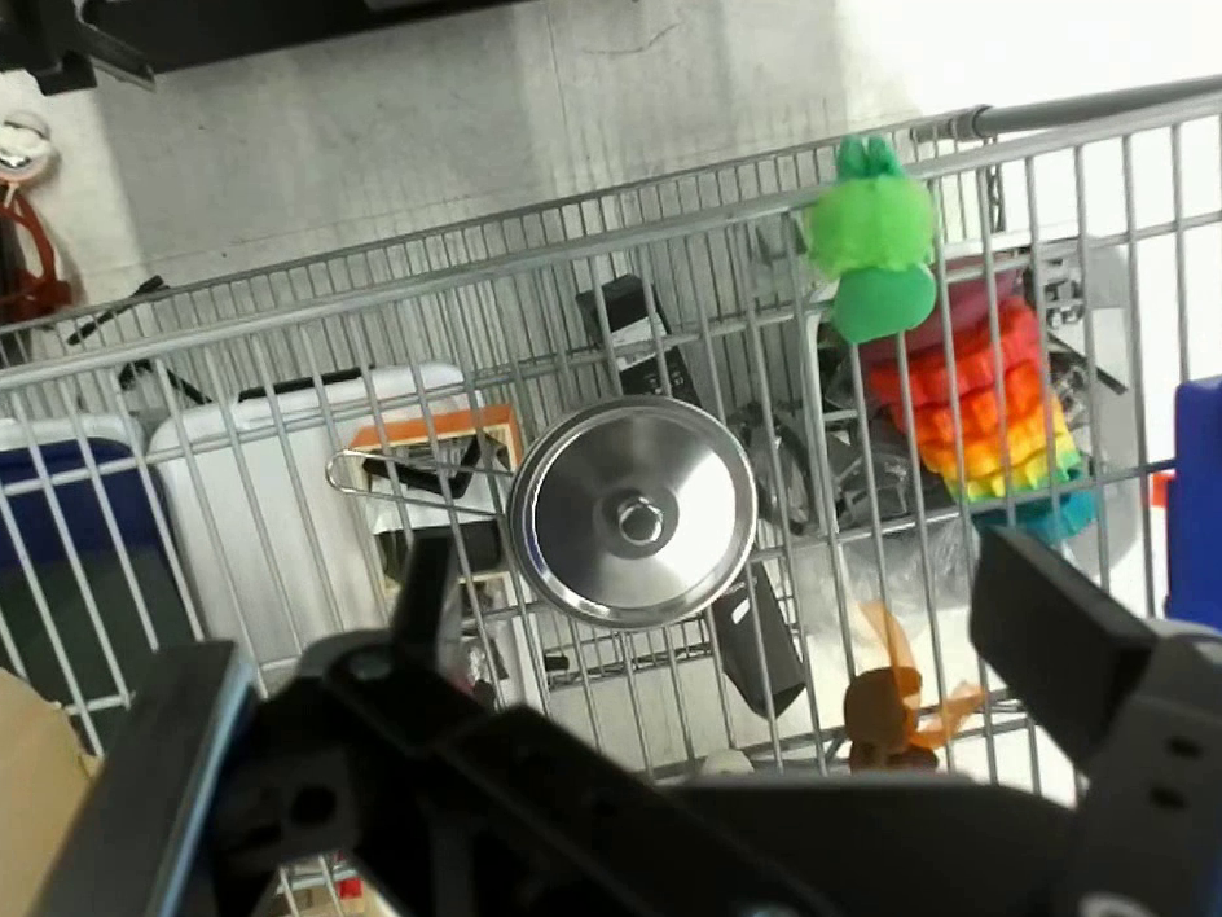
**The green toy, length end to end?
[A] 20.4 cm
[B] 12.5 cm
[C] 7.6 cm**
[C] 7.6 cm

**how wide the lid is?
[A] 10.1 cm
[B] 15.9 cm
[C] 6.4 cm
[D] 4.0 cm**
[A] 10.1 cm

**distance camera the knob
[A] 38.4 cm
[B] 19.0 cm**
[A] 38.4 cm

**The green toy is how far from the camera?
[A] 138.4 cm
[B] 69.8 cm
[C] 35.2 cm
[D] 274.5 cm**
[C] 35.2 cm

